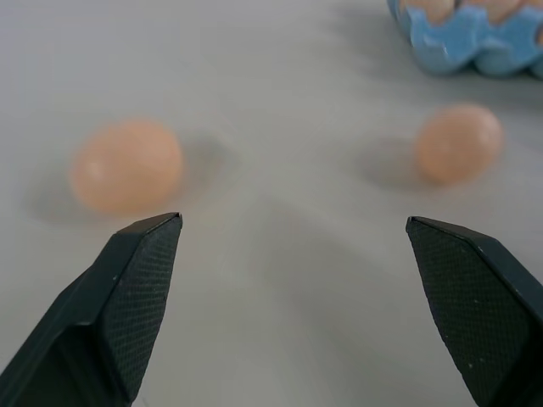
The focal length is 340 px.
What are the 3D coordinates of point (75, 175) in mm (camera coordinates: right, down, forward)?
(-87, -13, 148)

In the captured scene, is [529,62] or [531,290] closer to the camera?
[531,290]

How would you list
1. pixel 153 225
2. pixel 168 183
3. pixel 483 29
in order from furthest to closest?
pixel 483 29 → pixel 168 183 → pixel 153 225

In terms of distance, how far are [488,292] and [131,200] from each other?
133mm

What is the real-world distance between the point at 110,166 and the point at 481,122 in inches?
7.06

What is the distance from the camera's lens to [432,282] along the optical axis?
0.289 ft

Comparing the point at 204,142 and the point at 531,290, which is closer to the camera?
the point at 531,290

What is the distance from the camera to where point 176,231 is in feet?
0.32

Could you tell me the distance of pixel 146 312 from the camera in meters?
0.07

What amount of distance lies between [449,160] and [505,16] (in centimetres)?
16.0

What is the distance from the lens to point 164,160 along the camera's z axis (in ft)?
0.48

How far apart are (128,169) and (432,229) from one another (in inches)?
4.61

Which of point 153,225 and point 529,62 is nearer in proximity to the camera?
point 153,225

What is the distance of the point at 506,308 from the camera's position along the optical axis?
6.2 cm

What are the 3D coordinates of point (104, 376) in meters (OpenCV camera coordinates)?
(-0.030, 0.031, 0.060)

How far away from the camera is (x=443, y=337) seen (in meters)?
0.08

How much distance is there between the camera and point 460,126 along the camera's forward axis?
0.561 ft

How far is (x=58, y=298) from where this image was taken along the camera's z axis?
0.203 ft

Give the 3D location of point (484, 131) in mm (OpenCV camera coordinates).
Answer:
(109, -37, 168)

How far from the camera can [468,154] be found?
0.550 ft

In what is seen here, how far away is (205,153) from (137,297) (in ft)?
0.39

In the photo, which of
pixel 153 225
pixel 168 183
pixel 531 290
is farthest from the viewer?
pixel 168 183

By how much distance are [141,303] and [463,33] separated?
28.1cm
